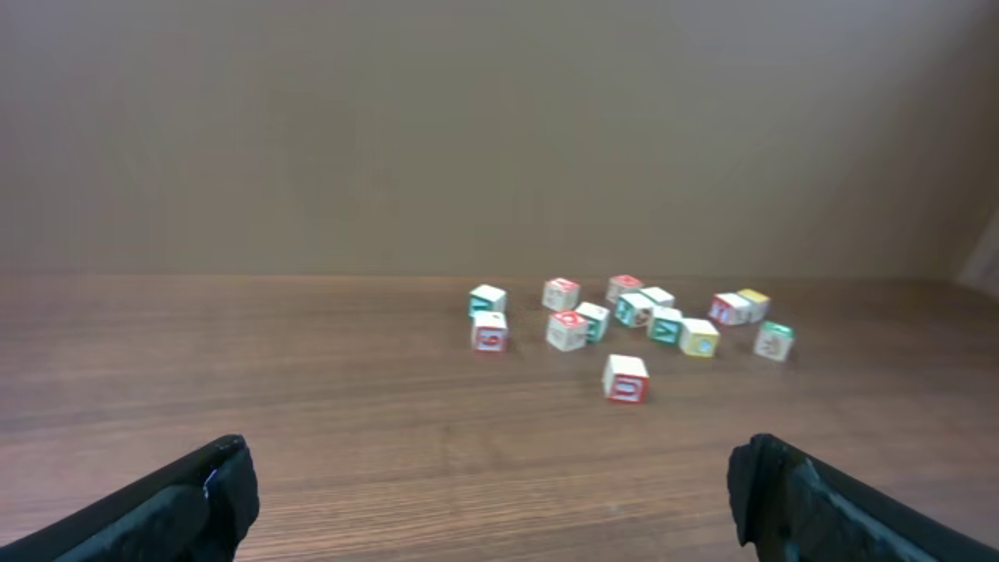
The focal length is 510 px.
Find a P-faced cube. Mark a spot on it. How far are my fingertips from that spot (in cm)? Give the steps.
Where the fingertips would meet: pixel (496, 462), depth ≈ 9.5 cm
P-faced cube: pixel (626, 377), depth ≈ 44.2 cm
Forward = object depth − fingertip depth = 44.2 − 9.5 = 34.7 cm
Right of the fingertips ≈ 11.0 cm
Down from the fingertips ≈ 4.8 cm
Total distance = √(forward² + right² + down²) = √(34.7² + 11.0² + 4.8²) = 36.7 cm
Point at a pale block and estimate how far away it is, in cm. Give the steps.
Pixel: (567, 322)
Edges: (547, 330), (587, 330)
Apparent size = 587 − 547 = 40 px
True size ≈ 4.2 cm
Distance from the camera = focal length × true size ÷ apparent size = 510 × 4.2 ÷ 40 = 53.5 cm
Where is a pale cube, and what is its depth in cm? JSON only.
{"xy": [775, 337], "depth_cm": 54.7}
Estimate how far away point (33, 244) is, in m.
0.53
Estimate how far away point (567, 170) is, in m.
0.63
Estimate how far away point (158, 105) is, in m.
0.50
